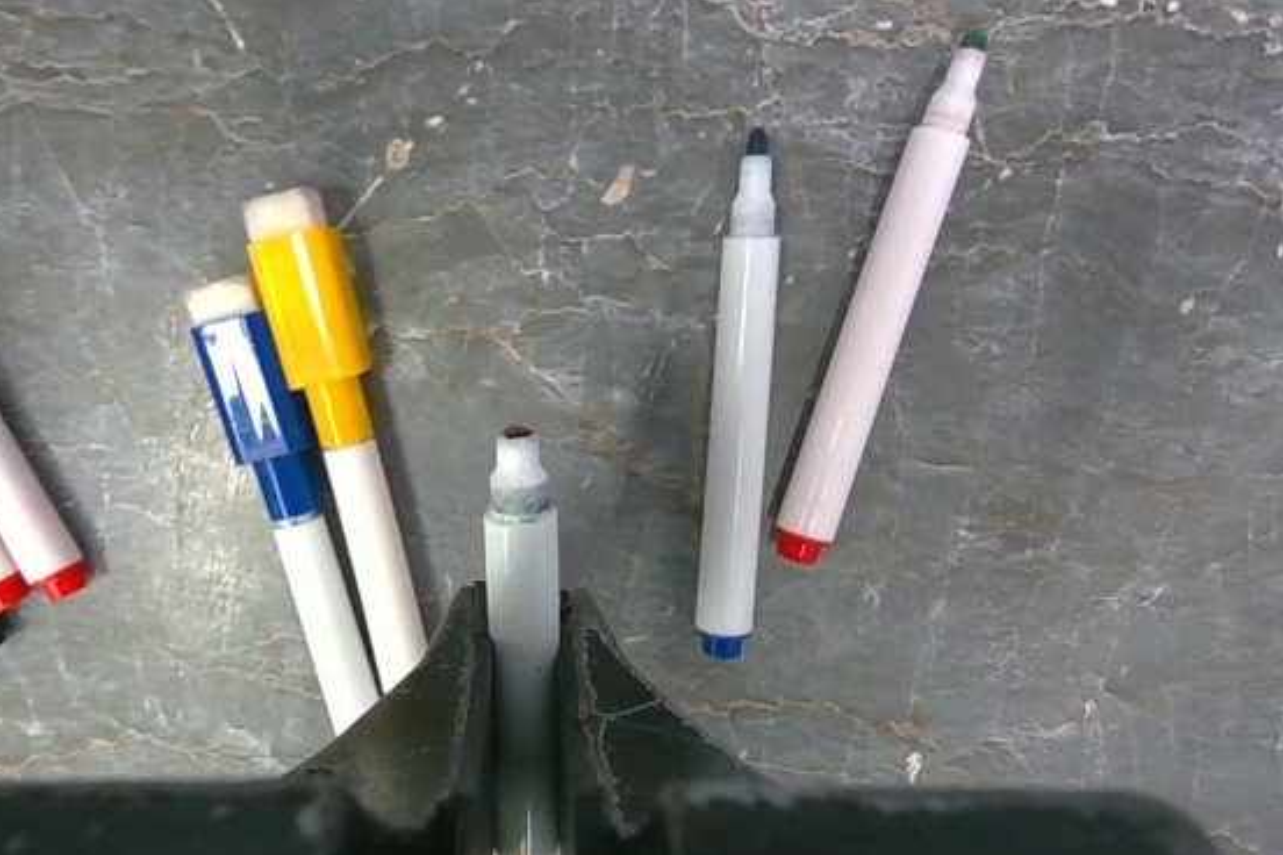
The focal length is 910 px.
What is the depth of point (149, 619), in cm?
17.1
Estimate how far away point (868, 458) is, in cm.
15.7
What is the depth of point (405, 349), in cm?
15.6
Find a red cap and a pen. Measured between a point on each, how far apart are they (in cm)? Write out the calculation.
Red cap: at (791, 547), depth ≈ 15.3 cm
Pen: at (751, 247), depth ≈ 14.2 cm
Difference in the image plane ≈ 4.8 cm
Depth difference = 15.3 − 14.2 = 1.1 cm
Distance = √(difference in the image plane² + depth difference²) = √(4.8² + 1.1²) = 4.9 cm
